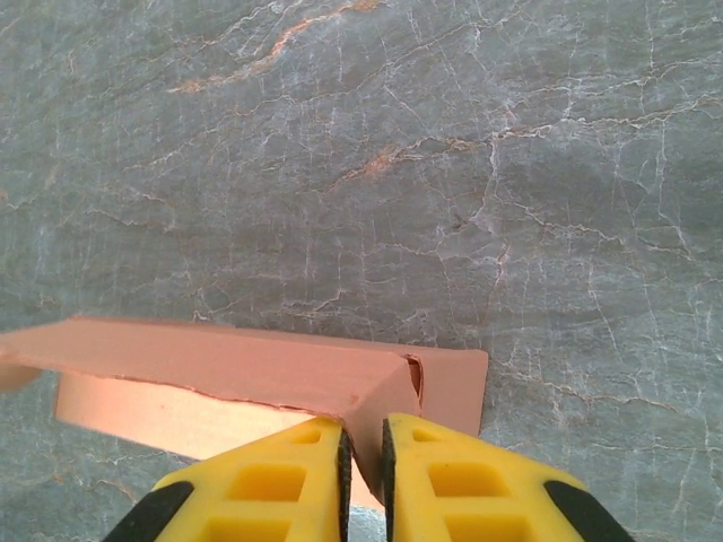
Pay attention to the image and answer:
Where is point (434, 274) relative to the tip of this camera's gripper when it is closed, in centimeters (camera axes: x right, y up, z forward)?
(3.4, 3.1, 12.8)

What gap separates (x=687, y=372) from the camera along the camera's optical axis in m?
0.17

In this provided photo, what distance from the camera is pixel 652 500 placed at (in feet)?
0.57

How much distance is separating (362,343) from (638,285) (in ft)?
0.43

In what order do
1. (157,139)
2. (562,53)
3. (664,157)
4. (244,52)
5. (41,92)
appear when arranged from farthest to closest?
(41,92)
(157,139)
(244,52)
(562,53)
(664,157)

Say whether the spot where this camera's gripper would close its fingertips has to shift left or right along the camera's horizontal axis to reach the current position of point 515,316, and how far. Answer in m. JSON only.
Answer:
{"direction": "right", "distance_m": 0.068}

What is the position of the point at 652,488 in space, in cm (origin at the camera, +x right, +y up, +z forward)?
(11.4, -8.8, 17.4)

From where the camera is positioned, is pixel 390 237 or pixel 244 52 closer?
pixel 390 237

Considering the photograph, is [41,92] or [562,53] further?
[41,92]

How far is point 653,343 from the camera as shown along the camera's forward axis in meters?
0.18

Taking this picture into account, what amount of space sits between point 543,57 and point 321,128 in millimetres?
124

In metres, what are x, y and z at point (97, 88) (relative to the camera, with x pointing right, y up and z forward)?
(-0.220, 0.147, 0.359)

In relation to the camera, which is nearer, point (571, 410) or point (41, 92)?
point (571, 410)

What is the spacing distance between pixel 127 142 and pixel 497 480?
14.15 inches

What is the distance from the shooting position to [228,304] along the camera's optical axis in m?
0.28

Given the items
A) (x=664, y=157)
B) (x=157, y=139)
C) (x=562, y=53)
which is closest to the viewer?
(x=664, y=157)

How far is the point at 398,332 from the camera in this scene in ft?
0.74

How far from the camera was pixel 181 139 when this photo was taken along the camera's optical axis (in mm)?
310

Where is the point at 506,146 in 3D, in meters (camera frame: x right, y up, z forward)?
(0.068, 0.059, 0.213)

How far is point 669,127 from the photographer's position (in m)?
0.18

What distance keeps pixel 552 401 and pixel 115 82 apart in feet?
1.25

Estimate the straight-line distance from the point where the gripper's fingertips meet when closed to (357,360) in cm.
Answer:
2.1

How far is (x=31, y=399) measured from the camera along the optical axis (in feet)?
1.15

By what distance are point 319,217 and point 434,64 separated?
10.3 centimetres

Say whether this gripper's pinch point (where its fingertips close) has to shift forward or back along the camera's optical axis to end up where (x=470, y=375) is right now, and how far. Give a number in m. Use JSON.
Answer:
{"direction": "forward", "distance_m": 0.089}

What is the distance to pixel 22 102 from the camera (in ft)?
1.33

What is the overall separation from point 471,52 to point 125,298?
278mm
